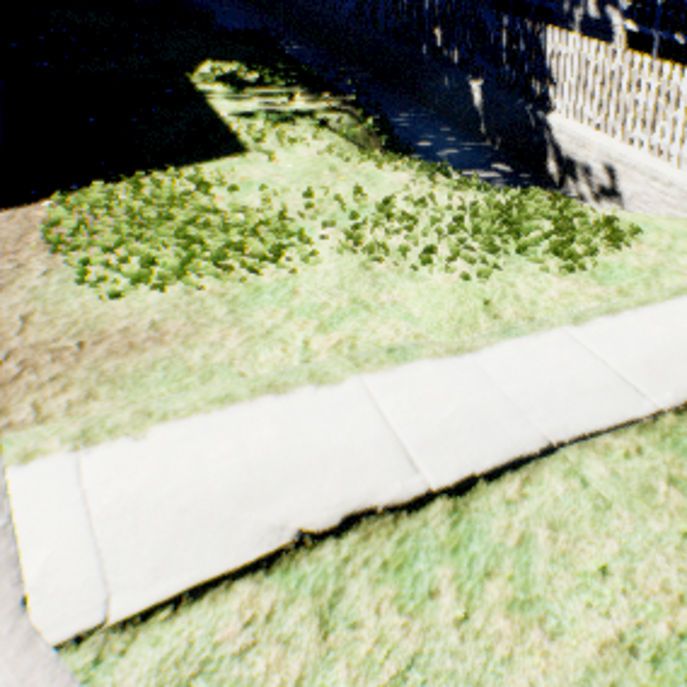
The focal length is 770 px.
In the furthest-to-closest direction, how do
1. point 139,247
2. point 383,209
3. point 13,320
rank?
point 383,209 > point 139,247 > point 13,320

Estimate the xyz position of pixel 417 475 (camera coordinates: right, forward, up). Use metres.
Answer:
(0.45, 4.57, -0.73)

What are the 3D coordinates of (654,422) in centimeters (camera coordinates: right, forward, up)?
(200, 480, -51)

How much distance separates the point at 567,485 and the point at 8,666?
274 cm

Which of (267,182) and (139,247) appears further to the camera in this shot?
(267,182)

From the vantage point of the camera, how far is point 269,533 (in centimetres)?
429

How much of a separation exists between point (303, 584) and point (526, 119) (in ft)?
32.1

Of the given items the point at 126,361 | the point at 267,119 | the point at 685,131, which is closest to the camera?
the point at 126,361

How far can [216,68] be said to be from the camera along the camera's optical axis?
13797 mm

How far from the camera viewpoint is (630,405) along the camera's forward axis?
4979mm

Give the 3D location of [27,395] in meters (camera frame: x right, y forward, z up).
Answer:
(-1.99, 5.66, -0.29)

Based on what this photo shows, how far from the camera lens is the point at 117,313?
21.5 ft

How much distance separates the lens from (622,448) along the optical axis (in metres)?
4.62

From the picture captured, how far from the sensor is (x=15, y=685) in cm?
373

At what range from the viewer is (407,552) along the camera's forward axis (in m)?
4.09

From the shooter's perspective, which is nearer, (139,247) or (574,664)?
(574,664)

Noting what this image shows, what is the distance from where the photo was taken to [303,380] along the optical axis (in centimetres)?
543

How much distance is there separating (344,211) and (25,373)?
354 cm

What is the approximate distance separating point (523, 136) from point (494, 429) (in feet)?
28.0

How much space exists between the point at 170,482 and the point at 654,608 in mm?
2647

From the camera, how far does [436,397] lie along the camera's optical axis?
518cm

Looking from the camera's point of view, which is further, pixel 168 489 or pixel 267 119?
pixel 267 119

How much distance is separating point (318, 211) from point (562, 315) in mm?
3175
